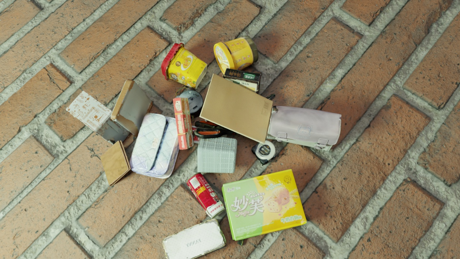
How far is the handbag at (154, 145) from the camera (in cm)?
102.1
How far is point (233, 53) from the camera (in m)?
1.036
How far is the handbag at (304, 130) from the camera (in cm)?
97.7
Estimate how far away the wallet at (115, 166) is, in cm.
100.9
